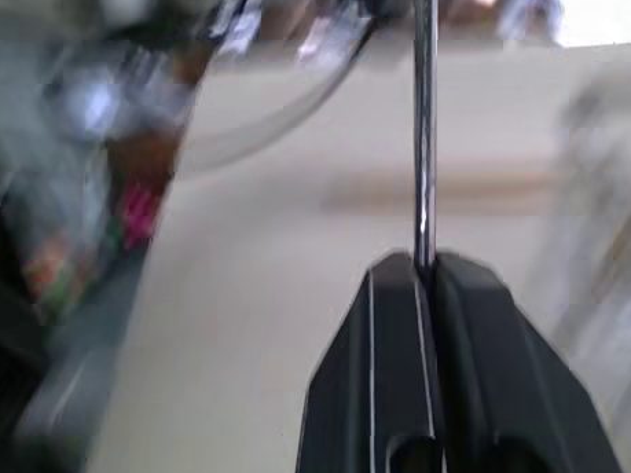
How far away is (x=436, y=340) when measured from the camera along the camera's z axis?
74 millimetres

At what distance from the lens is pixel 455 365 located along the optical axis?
0.066 metres

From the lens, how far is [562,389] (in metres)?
0.061

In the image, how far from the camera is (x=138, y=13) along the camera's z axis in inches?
13.94

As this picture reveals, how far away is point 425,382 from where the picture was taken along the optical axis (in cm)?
6.2
